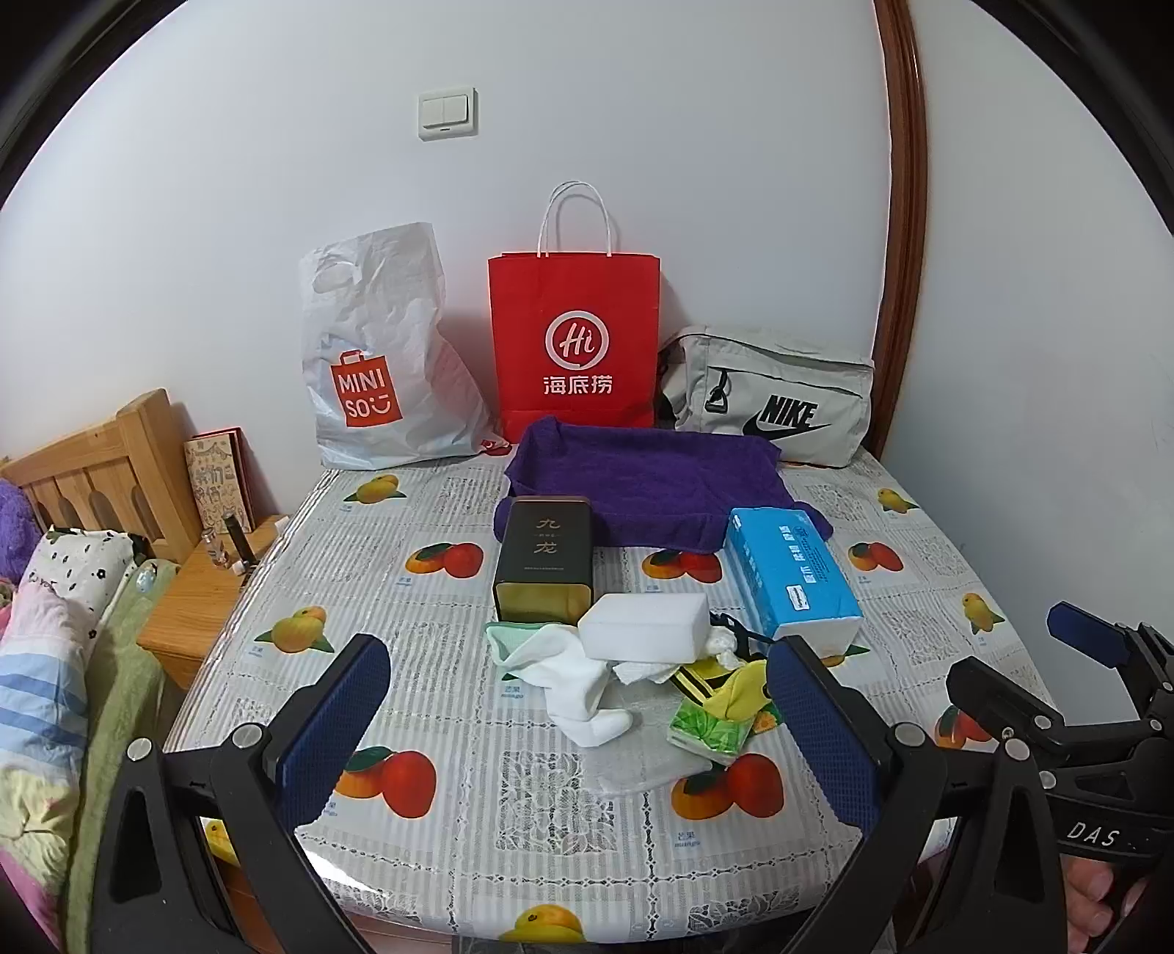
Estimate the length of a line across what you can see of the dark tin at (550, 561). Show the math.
Physical size ≈ 7.8 cm
Edges: (498, 561), (592, 561)
Size in the image = 592 − 498 = 94 px
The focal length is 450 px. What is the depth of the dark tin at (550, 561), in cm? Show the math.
Distance from the camera = focal length × physical size / size in the image = 450 × 7.8 / 94 = 37.3 cm
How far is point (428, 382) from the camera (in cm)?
51.6
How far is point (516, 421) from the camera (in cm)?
65.1
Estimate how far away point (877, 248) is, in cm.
60.9
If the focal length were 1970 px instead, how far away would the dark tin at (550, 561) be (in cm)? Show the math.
Distance from the camera = focal length × physical size / size in the image = 1970 × 7.8 / 94 = 163.5 cm
